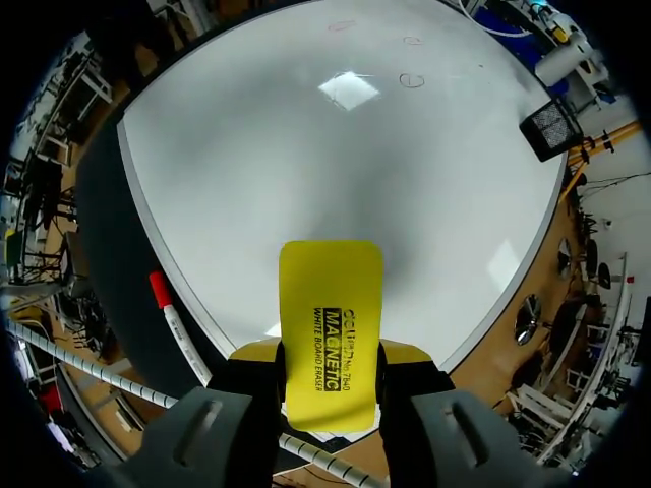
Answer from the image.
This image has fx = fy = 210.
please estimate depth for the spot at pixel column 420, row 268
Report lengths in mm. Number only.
177
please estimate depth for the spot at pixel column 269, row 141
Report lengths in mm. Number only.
179
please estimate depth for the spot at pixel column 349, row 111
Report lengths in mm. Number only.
184
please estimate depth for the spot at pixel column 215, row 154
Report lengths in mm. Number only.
176
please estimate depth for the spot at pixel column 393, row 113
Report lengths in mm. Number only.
186
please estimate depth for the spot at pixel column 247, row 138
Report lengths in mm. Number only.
178
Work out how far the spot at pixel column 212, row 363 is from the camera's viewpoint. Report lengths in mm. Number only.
169
